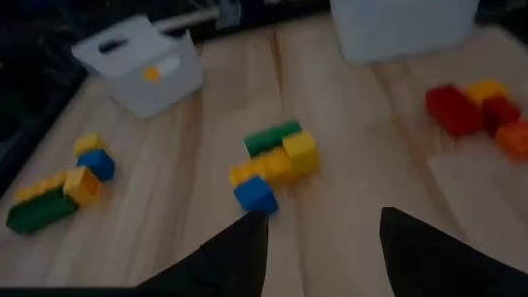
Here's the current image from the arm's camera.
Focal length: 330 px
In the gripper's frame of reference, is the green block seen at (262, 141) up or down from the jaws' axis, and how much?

The up/down move of the end effector in its own frame that lines it up with the green block seen at (262, 141) is 3.5 cm down.

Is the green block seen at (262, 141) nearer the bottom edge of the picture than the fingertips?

No.

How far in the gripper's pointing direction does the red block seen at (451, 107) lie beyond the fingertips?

Along the gripper's pointing direction, the red block seen at (451, 107) lies ahead of the fingertips by 24.4 cm.

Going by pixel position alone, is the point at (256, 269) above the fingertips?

No.

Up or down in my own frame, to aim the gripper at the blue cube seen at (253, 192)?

In the end effector's frame, pointing straight at the blue cube seen at (253, 192) requires the gripper to move down.

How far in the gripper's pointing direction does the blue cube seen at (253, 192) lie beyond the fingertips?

Along the gripper's pointing direction, the blue cube seen at (253, 192) lies ahead of the fingertips by 18.0 cm.

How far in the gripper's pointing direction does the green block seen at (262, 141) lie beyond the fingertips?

Along the gripper's pointing direction, the green block seen at (262, 141) lies ahead of the fingertips by 24.0 cm.

